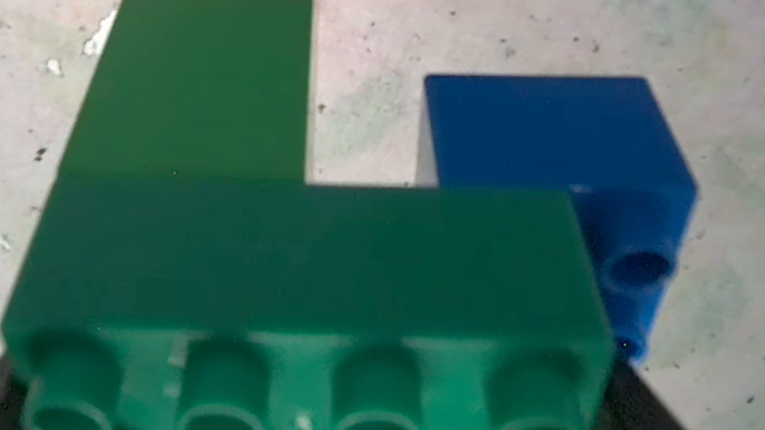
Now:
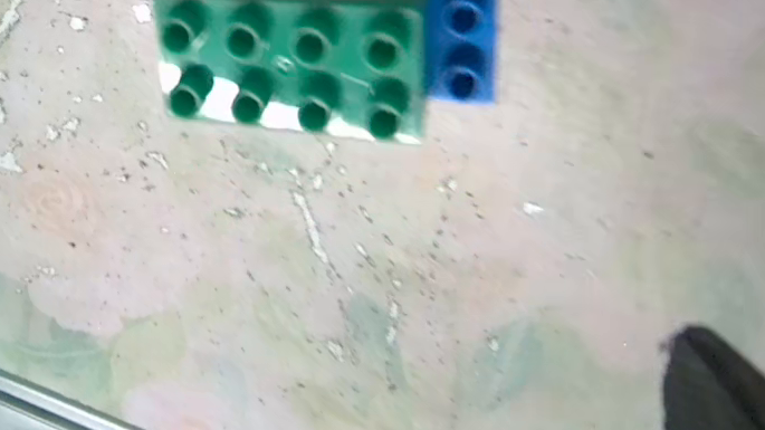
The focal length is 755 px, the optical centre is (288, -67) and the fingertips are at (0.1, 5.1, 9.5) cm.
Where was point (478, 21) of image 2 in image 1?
[663, 262]
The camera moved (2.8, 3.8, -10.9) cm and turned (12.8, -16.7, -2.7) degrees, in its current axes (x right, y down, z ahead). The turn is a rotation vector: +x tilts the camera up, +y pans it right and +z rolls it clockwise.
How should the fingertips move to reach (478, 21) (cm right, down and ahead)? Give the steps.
In image 1: (663, 262)
Lens distortion: small
Corrected for the turn = (663, 262) rotated by (-12.8, 16.7, 2.7) degrees = (1069, 644)
Disparity in y = 644 - 21 = 623 px
Pixels from centre = 644 - (-67) = 711 px
Depth = (focal length · move down - pixels from centre · move ahead) / disparity = (755 · 3.8 - 711 · (-10.9)) / 623 = (2869 - (-7749.9)) / 623 = 10618.9 / 623 = 17.0 cm
Right of the camera = (x - centre x) · depth / focal length = (478 - 288) · 17.0 / 755 = 4.3 cm
Down from the camera = (y - centre y) · depth / focal length = (21 - (-67)) · 17.0 / 755 = 2.0 cm
From the fingertips = (right, down, depth) - fingertips = (4.3, 2.0, 17.0) - (0.1, 5.1, 9.5) = (4.2, -3.1, 7.5) cm
Would the fingertips close on that exact spot? no
